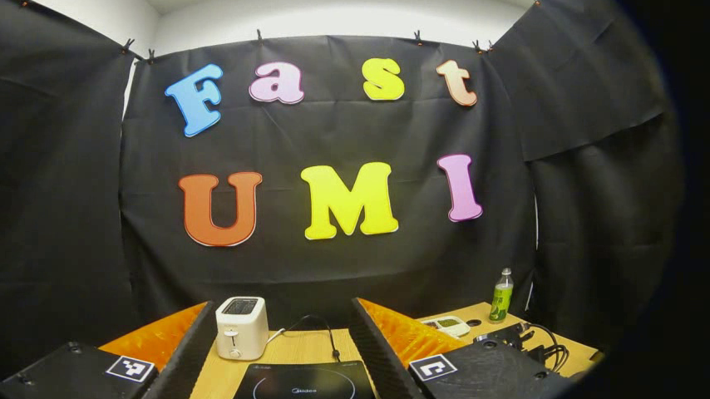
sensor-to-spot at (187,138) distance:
85.8 centimeters.
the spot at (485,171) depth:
102.3 centimeters.
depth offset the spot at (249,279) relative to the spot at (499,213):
-15.0 centimeters.
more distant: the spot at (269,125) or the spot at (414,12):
The spot at (414,12).
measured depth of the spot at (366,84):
105.5 centimeters.
